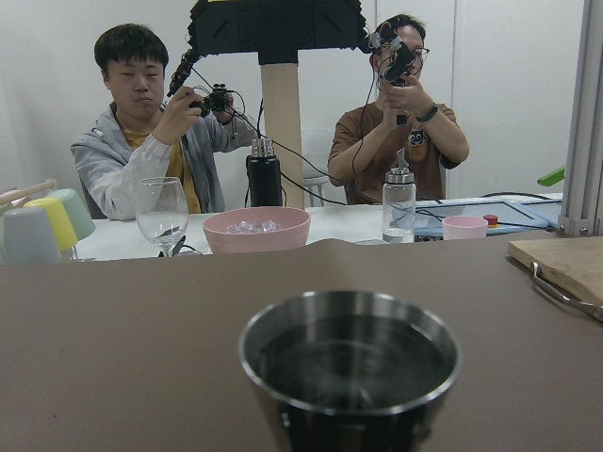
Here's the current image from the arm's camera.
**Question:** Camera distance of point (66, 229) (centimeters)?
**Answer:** 74.0 centimeters

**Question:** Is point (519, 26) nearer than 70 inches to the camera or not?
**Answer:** no

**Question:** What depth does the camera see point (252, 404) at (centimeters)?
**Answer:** 29.2 centimeters

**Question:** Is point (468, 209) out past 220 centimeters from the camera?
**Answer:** no

